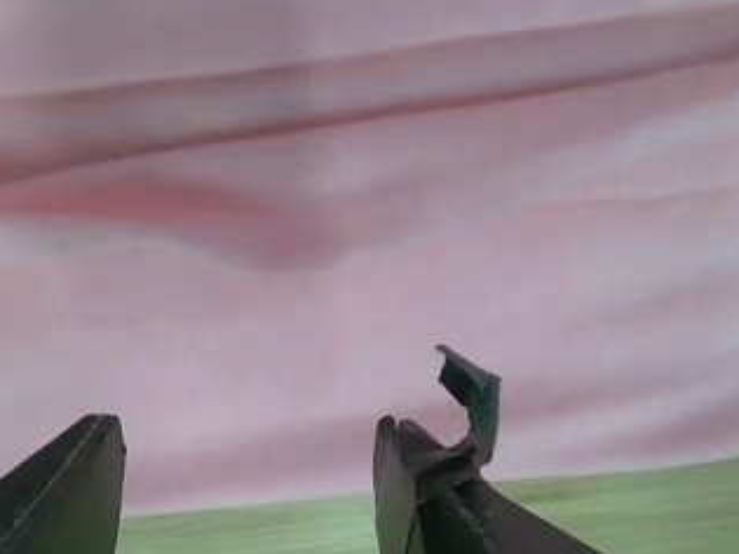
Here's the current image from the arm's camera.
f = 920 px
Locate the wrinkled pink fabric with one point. column 212, row 3
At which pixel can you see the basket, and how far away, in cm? not visible
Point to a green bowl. no green bowl in view
